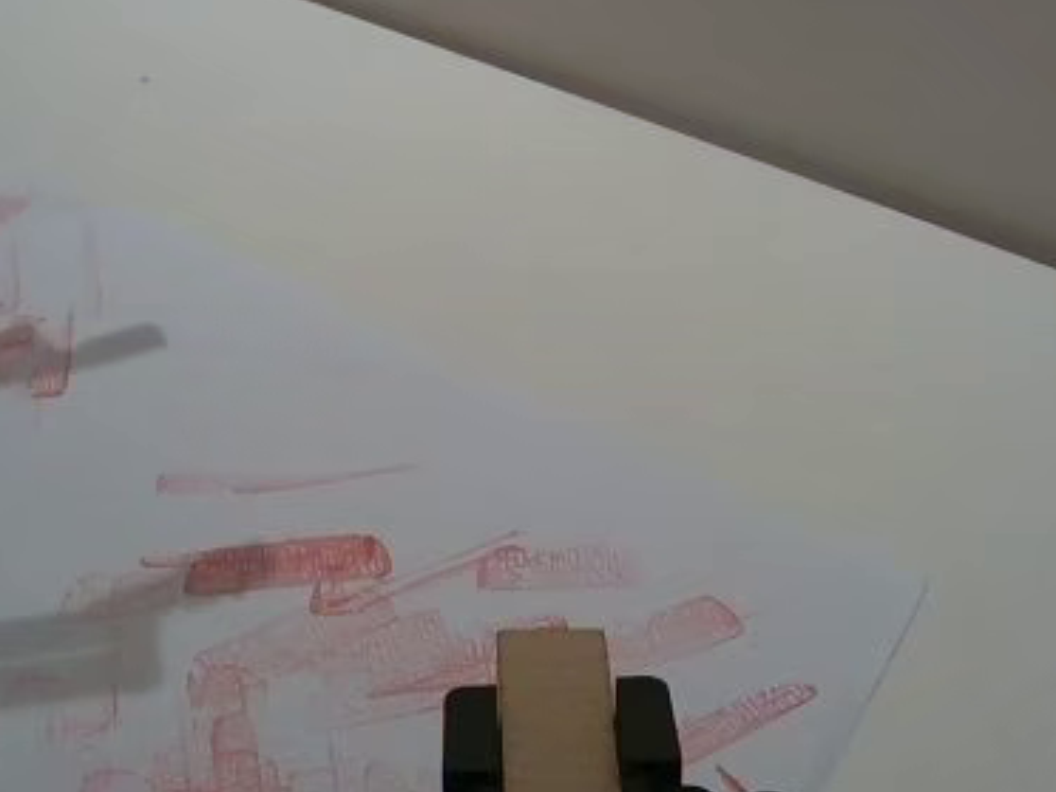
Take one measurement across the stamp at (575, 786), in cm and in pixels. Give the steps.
Physical size ~ 1.7 cm
Endpoints: (500, 788), (619, 785)
Size in pixels = sqrt((619 - 500)**2 + (788 - 785)**2) = 119 px
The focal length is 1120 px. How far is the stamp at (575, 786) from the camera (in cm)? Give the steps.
Distance = focal length * physical size / size in pixels = 1120 * 1.7 / 119 = 16.0 cm
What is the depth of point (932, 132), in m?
0.330
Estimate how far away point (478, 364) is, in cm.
27.7
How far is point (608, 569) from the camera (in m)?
0.232
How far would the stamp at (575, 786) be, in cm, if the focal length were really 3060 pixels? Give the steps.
Distance = focal length * physical size / size in pixels = 3060 * 1.7 / 119 = 43.7 cm
